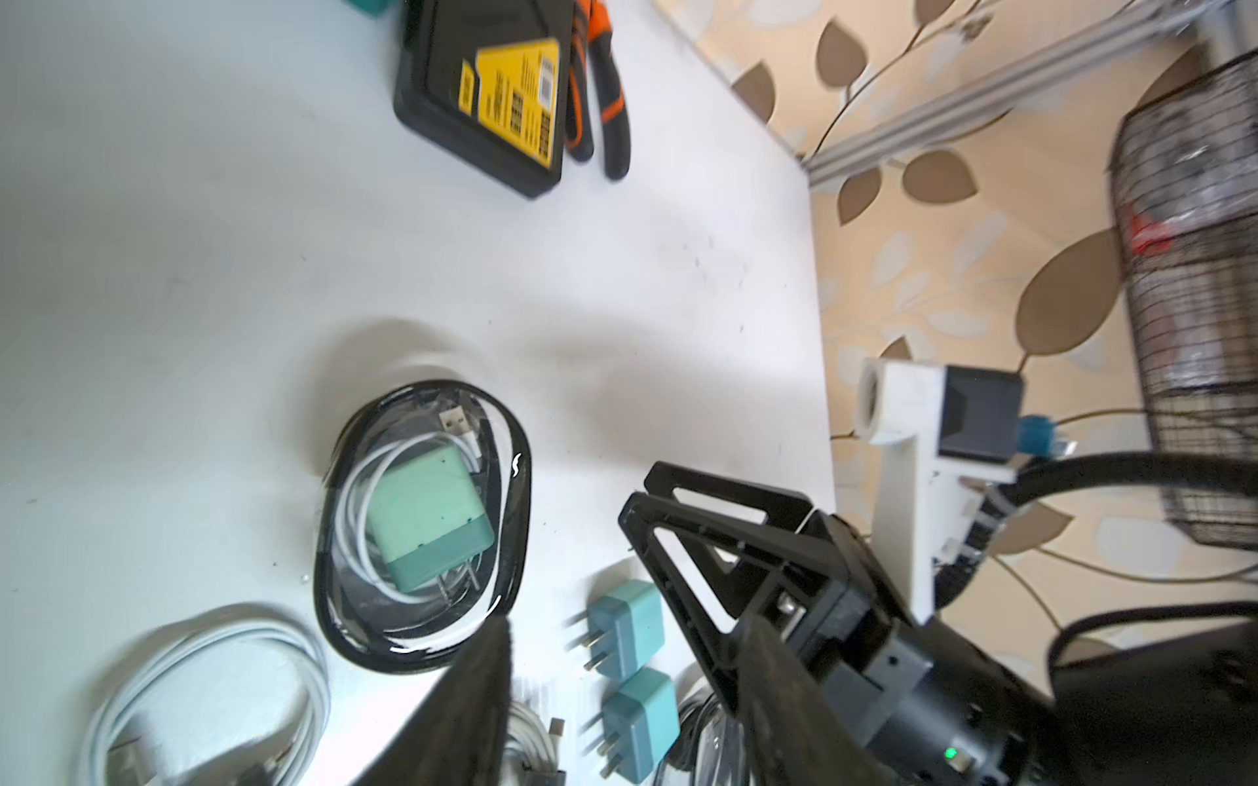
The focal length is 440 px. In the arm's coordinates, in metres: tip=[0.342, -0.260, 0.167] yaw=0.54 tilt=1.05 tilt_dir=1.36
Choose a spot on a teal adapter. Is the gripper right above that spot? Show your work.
Teal adapter: pixel (425, 524)
Spot straight below the gripper: (395, 577)
Offset right in the picture ~ 0.009 m
Offset up in the picture ~ 0.018 m
Picture right, in the arm's axes = (cos(yaw), sin(yaw)) = (cos(0.54), sin(0.54)) = (0.858, 0.514)
Picture up, in the arm's axes = (-sin(yaw), cos(yaw)) = (-0.514, 0.858)
Move = offset right * picture right + offset up * picture up = 0.009 * (0.858, 0.514) + 0.018 * (-0.514, 0.858) = (-0.002, 0.020) m
Goal = tip + move = (0.342, -0.260) + (-0.002, 0.020) = (0.340, -0.240) m
Length of the move = sqrt((-0.002)**2 + 0.020**2) = 0.02010 m
Lined up (within 0.02 m)? 0.02010 >= 0.02, so no
